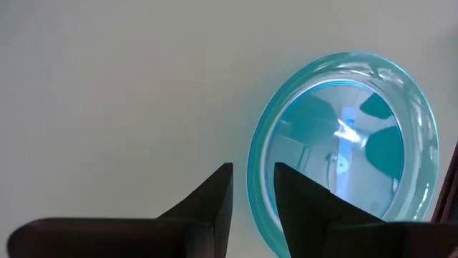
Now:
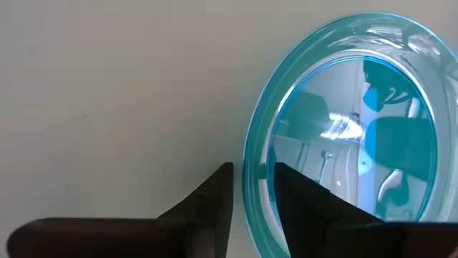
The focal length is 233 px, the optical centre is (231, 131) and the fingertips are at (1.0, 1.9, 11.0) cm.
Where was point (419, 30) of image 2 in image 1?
[387, 65]
